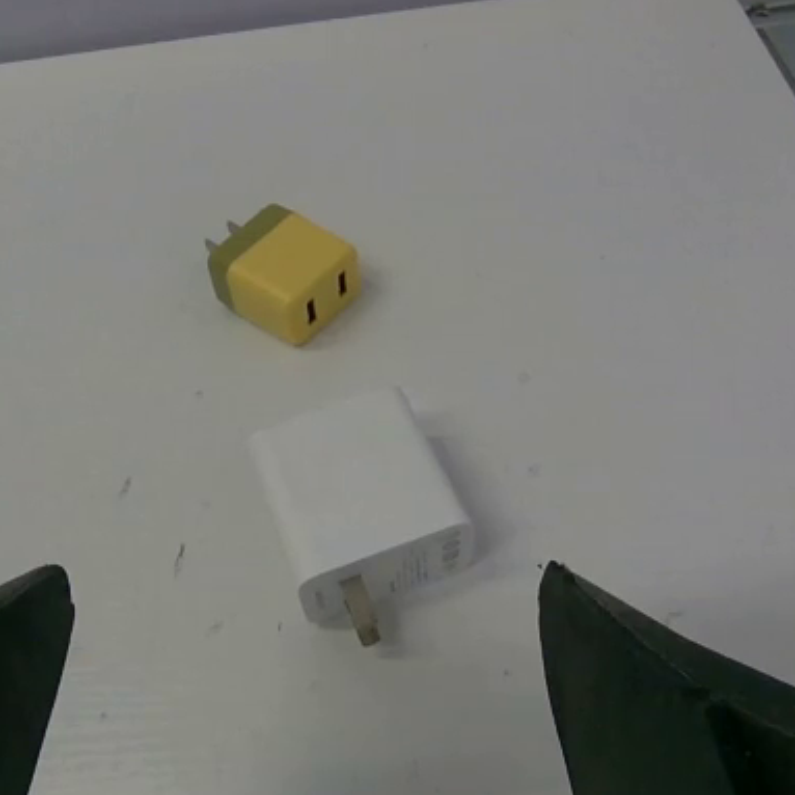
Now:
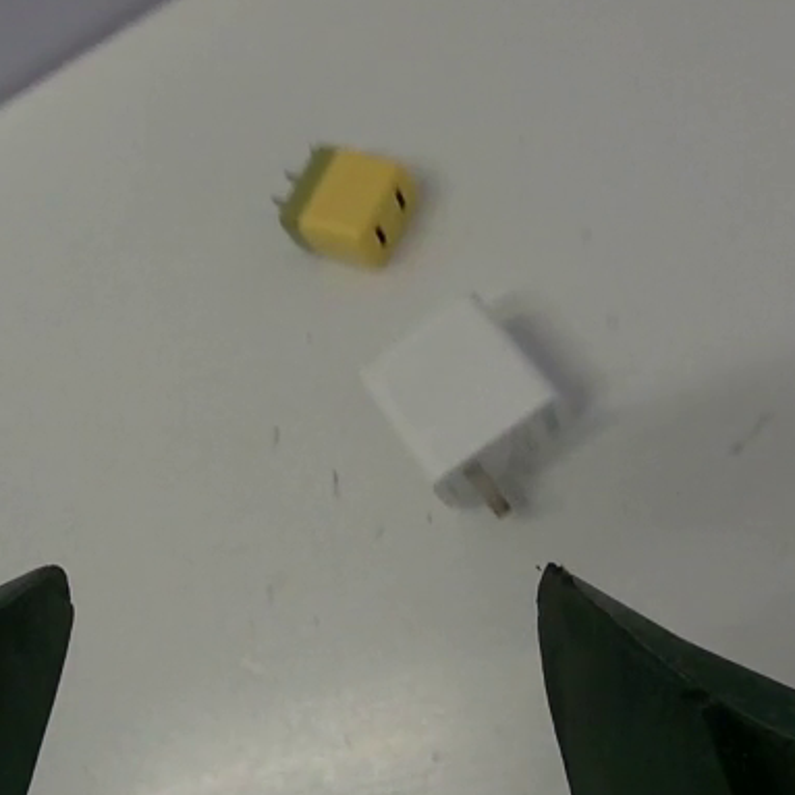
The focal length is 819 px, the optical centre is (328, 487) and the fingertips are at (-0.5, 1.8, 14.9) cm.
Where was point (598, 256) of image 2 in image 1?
[533, 400]
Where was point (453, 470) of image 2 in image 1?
[329, 574]
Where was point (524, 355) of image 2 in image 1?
[440, 468]
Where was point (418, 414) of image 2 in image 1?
[306, 498]
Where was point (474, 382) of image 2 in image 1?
[379, 481]
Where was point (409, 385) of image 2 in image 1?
[304, 464]
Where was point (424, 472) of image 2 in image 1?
[294, 568]
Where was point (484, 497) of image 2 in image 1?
[353, 618]
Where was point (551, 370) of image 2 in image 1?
[463, 495]
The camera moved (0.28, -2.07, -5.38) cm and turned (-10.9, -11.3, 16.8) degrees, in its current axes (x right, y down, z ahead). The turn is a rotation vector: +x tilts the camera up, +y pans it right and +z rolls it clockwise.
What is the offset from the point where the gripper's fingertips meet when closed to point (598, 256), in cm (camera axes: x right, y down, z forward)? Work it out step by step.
Match in image 1: (533, 400)
Lens distortion: small
Corrected for the turn = (533, 400) rotated by (10.9, 11.3, -16.8) degrees = (665, 138)
Shift in y = 138 - 256 = -118 px
Pixels from centre = 138 - 487 = -349 px
Depth = (focal length × move down - pixels from centre × move ahead) / shift = (819 × (-2.07) - (-349) × (-5.38)) / (-118) = (-1695.33 - 1877.62) / (-118) = -3572.95 / (-118) = 30.3 cm
Right of the camera = (x - centre x) × depth / focal length = (598 - 328) × 30.3 / 819 = 10.0 cm
Down from the camera = (y - centre y) × depth / focal length = (256 - 487) × 30.3 / 819 = -8.5 cm
From the fingertips = (right, down, depth) - fingertips = (10.0, -8.5, 30.3) - (-0.5, 1.8, 14.9) = (10.5, -10.3, 15.4) cm
Would the fingertips close on that exact spot? no
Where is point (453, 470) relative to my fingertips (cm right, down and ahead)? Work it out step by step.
Match in image 1: (329, 574)
Lens distortion: small
Corrected for the turn = (329, 574) rotated by (10.9, 11.3, -16.8) degrees = (493, 391)
Shift in y = 391 - 470 = -79 px
Pixels from centre = 391 - 487 = -96 px
Depth = (focal length × move down - pixels from centre × move ahead) / shift = (819 × (-2.07) - (-96) × (-5.38)) / (-79) = (-1695.33 - 516.48) / (-79) = -2211.81 / (-79) = 28.0 cm
Right of the camera = (x - centre x) × depth / focal length = (453 - 328) × 28.0 / 819 = 4.3 cm
Down from the camera = (y - centre y) × depth / focal length = (470 - 487) × 28.0 / 819 = -0.6 cm
From the fingertips = (right, down, depth) - fingertips = (4.3, -0.6, 28.0) - (-0.5, 1.8, 14.9) = (4.8, -2.4, 13.1) cm
Would the fingertips close on that exact spot? no
